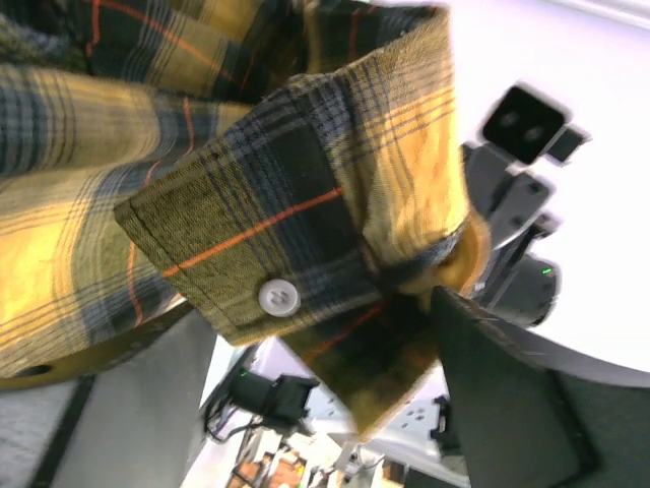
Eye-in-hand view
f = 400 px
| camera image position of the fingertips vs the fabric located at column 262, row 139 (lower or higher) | lower |
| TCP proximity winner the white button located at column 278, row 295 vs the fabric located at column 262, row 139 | the white button |
